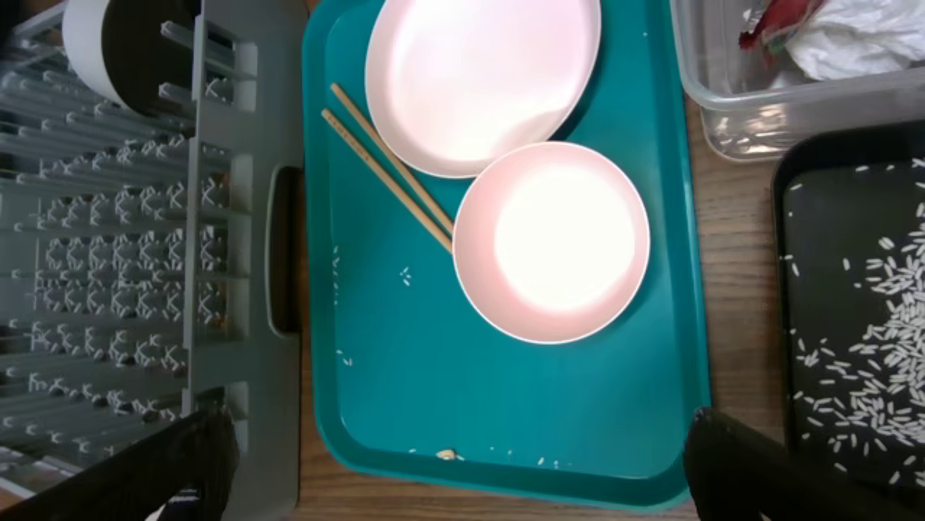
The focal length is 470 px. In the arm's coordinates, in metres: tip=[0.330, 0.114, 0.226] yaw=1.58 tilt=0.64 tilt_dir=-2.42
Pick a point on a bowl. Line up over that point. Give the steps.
Bowl: at (551, 232)
Spot straight below the gripper: (618, 326)
Gap right in the picture ≈ -0.042 m
Gap up in the picture ≈ 0.062 m
Picture right, in the arm's axes = (cos(yaw), sin(yaw)) = (cos(1.58), sin(1.58)) = (-0.009, 1.000)
Picture up, in the arm's axes = (-sin(yaw), cos(yaw)) = (-1.000, -0.009)
Move = gap right × picture right + gap up × picture up = -0.042 × (-0.009, 1.000) + 0.062 × (-1.000, -0.009) = (-0.062, -0.043) m
New position = tip + move = (0.330, 0.114) + (-0.062, -0.043) = (0.268, 0.071) m
Length of the move = √((-0.062)² + (-0.043)²) = 0.075 m
Lined up before the move (within 0.02 m)? 0.075 ≥ 0.02, so no
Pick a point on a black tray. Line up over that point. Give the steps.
Black tray: at (849, 207)
Spot straight below the gripper: (618, 326)
Gap right in the picture ≈ 0.121 m
Gap up in the picture ≈ 0.070 m
Picture right, in the arm's axes = (cos(yaw), sin(yaw)) = (cos(1.58), sin(1.58)) = (-0.009, 1.000)
Picture up, in the arm's axes = (-sin(yaw), cos(yaw)) = (-1.000, -0.009)
Move = gap right × picture right + gap up × picture up = 0.121 × (-0.009, 1.000) + 0.070 × (-1.000, -0.009) = (-0.071, 0.120) m
New position = tip + move = (0.330, 0.114) + (-0.071, 0.120) = (0.259, 0.234) m
Length of the move = √((-0.071)² + 0.120²) = 0.139 m
Lined up before the move (within 0.02 m)? 0.139 ≥ 0.02, so no
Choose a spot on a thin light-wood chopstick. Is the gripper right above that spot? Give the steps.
Thin light-wood chopstick: at (328, 116)
Spot straight below the gripper: (618, 326)
Gap right in the picture ≈ -0.244 m
Gap up in the picture ≈ 0.174 m
Picture right, in the arm's axes = (cos(yaw), sin(yaw)) = (cos(1.58), sin(1.58)) = (-0.009, 1.000)
Picture up, in the arm's axes = (-sin(yaw), cos(yaw)) = (-1.000, -0.009)
Move = gap right × picture right + gap up × picture up = -0.244 × (-0.009, 1.000) + 0.174 × (-1.000, -0.009) = (-0.172, -0.246) m
New position = tip + move = (0.330, 0.114) + (-0.172, -0.246) = (0.158, -0.132) m
Length of the move = √((-0.172)² + (-0.246)²) = 0.300 m
Lined up (within 0.02 m)? 0.300 ≥ 0.02, so no
